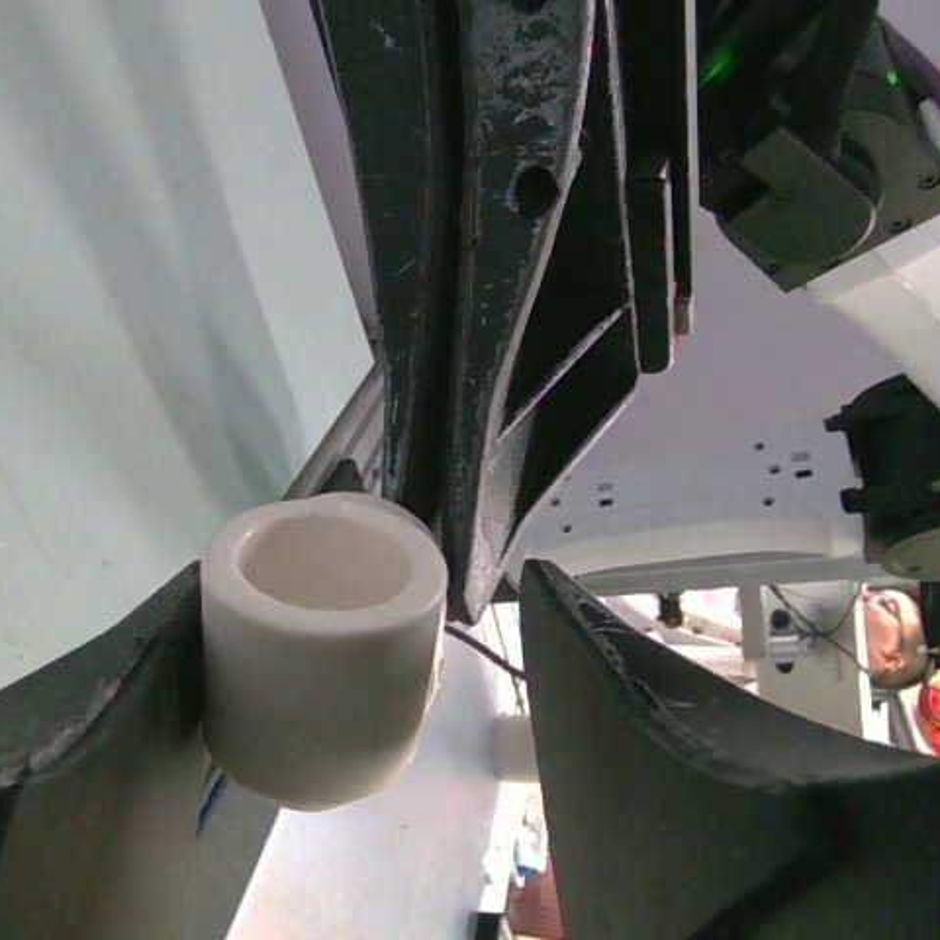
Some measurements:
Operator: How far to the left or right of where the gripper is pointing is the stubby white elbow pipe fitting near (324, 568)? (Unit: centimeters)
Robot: Looks like 0.7 cm left.
